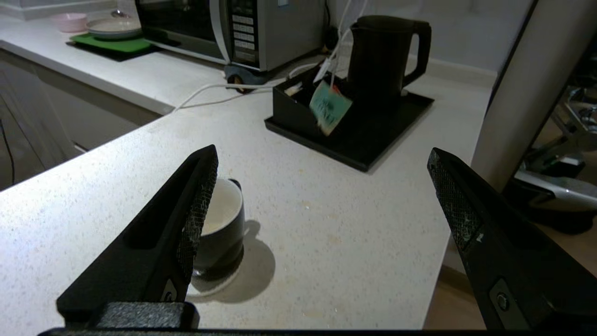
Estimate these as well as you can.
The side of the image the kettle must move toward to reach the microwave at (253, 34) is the left.
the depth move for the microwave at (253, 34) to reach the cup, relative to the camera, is closer
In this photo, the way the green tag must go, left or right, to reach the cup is left.
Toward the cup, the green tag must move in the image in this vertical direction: down.
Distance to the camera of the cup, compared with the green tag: closer.
